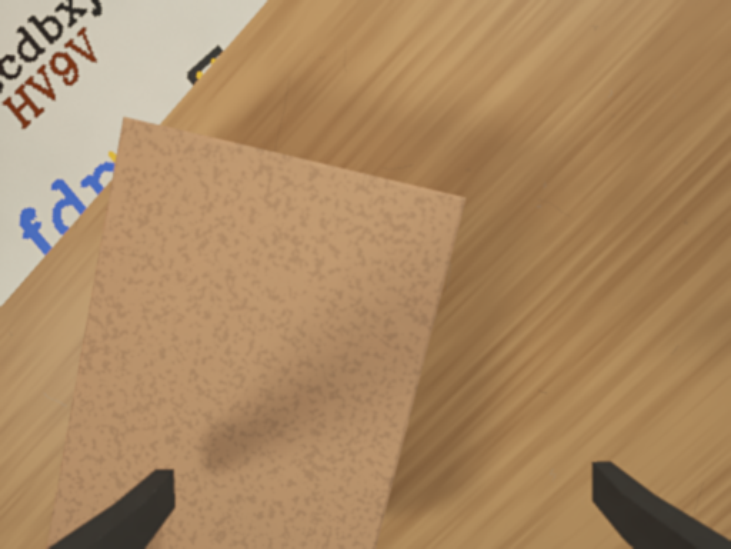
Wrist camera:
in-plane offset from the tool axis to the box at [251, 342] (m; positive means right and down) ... (-0.033, -0.032)
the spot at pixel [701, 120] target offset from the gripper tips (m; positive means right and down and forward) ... (0.105, -0.096, 0.060)
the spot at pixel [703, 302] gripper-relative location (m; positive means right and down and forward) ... (0.109, -0.037, 0.062)
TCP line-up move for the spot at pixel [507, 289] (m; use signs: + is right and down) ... (0.044, -0.041)
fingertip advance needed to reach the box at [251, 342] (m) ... 0.010
